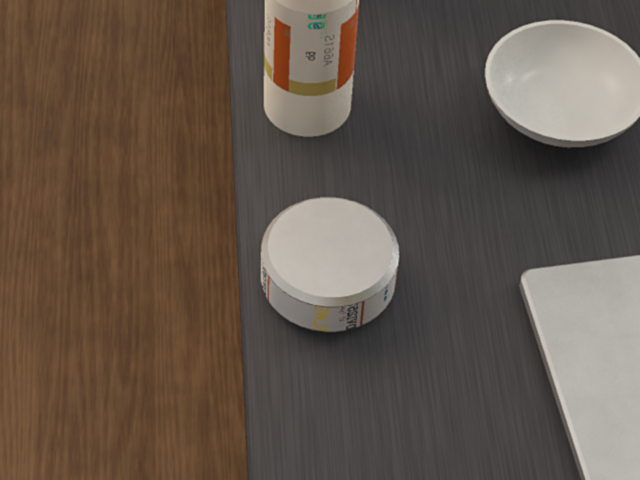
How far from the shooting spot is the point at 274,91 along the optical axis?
1074mm

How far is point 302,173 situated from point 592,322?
0.716 feet

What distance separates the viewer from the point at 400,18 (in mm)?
1167

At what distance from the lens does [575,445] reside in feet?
3.086

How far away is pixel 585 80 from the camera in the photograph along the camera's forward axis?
3.707 ft

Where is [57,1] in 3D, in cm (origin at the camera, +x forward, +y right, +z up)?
(227.3, -37.0, 33.6)

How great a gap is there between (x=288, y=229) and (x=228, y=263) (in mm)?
1007

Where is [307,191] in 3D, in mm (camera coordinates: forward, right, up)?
(1064, -8, 32)

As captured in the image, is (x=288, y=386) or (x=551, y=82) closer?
(x=288, y=386)

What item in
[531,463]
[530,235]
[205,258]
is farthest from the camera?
[205,258]

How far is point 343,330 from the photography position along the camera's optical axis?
99.1 centimetres

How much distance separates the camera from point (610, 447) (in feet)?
3.080

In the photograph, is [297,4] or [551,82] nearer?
[297,4]

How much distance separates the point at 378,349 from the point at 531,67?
261 mm

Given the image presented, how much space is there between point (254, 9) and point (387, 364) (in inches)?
12.49

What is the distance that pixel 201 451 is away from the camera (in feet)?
6.023

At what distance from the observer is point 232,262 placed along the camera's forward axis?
6.570 feet

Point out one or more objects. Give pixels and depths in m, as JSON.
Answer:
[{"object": "can", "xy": [329, 264], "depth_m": 0.984}]
